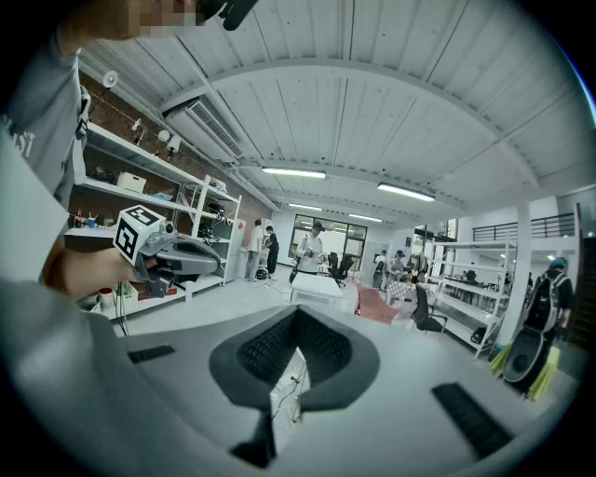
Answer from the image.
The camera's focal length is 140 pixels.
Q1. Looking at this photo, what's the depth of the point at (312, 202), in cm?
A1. ~420.2cm

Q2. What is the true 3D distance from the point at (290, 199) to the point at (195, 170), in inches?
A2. ~111.7in

